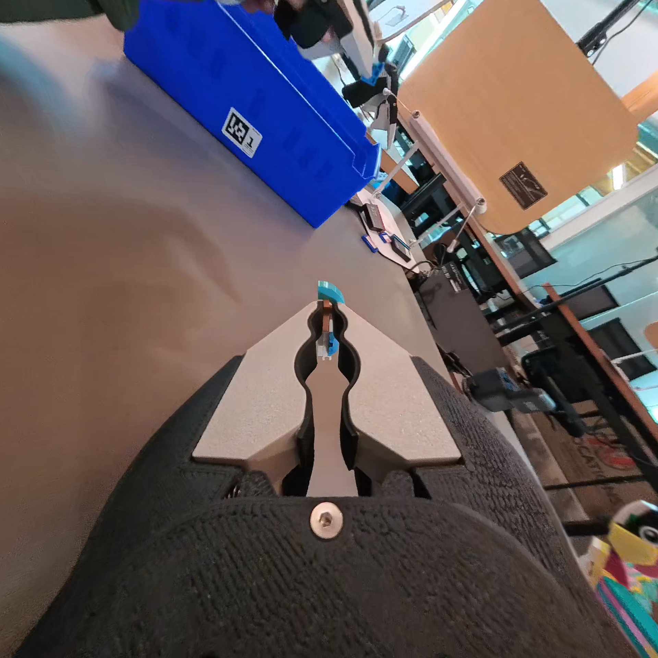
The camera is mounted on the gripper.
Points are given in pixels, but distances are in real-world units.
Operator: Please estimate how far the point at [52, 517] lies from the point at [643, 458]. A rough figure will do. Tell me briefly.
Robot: approx 174 centimetres
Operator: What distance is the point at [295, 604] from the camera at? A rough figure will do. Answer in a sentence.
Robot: That's 4 centimetres.
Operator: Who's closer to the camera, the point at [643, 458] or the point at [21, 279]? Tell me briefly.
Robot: Going with the point at [21, 279].
